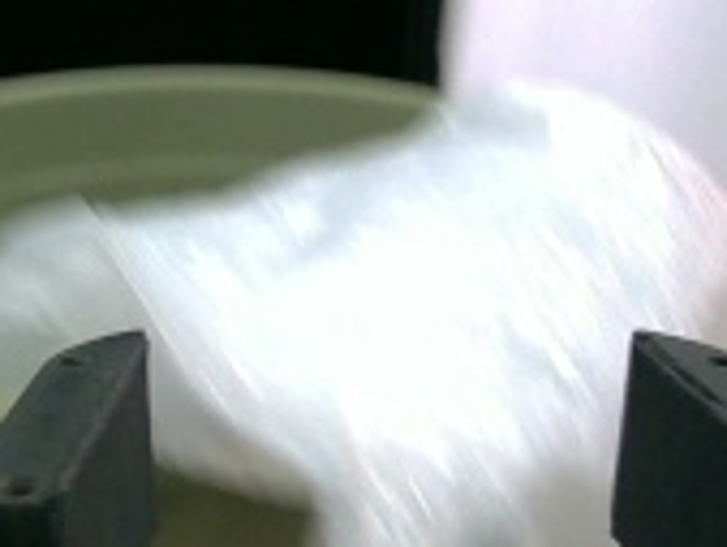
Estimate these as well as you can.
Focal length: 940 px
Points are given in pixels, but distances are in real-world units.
The straight-line distance between point (673,127) and point (19,58) is 1.17 metres.
Point (19,58) is at a depth of 1.34 metres.
Comparing point (561,66) and point (36,118), the more distant object is point (561,66).
Checking point (40,15) against point (673,127), the farther from the camera turns out to be point (673,127).
